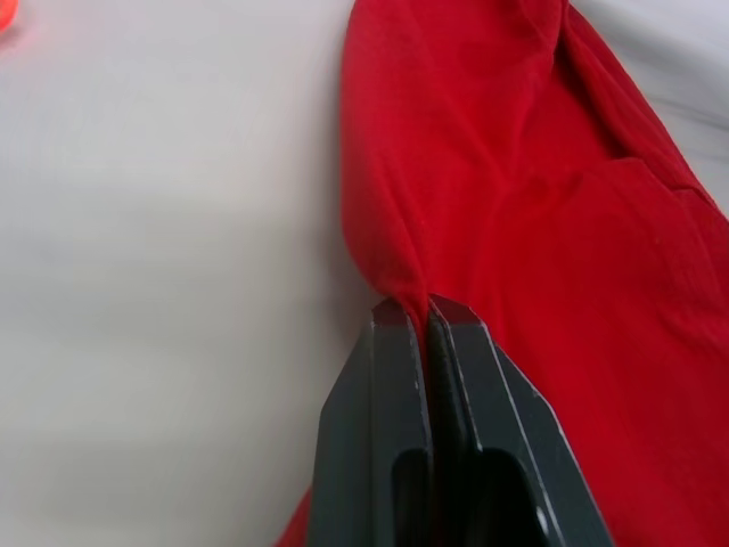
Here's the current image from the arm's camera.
What depth does the camera see pixel (458, 262) at? Answer in metres. Number only.
0.119
If you measured from the camera, how much farther would pixel (21, 26) be than pixel (461, 238)? Answer in metres. Number only.
0.028
What's the as-the-crow-flies distance from pixel (304, 179) to pixel (674, 352)? Answer in metres. Number only.
0.123
In this picture, how far from the camera is pixel (304, 91)? Answer in metres. Number only.
0.167
